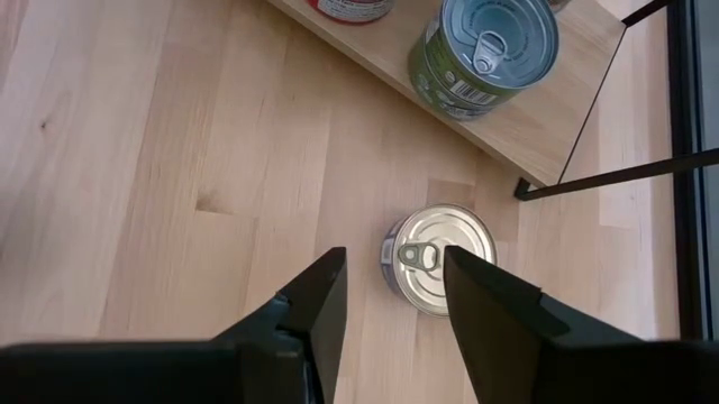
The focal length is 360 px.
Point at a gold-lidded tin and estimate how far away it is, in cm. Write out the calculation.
Position in the image: (440, 226)
Edge pixels: (399, 293), (472, 213)
Size in the image = sqrt((472 - 399)^2 + (293 - 213)^2) = 108 px
Real size: about 8.5 cm
Distance = focal length * real size / size in the image = 360 * 8.5 / 108 = 28.3 cm
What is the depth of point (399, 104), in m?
0.33
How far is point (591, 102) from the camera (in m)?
0.33
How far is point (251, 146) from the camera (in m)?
0.29
